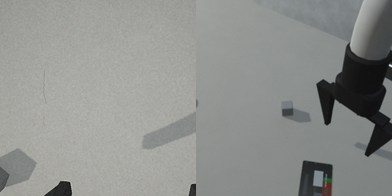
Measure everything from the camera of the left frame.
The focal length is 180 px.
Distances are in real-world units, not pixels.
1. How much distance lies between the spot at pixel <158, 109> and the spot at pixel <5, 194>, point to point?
190 mm.
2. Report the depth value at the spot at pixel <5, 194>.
176 mm.
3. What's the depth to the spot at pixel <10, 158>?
167 mm.
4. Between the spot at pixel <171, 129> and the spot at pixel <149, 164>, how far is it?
35 mm.
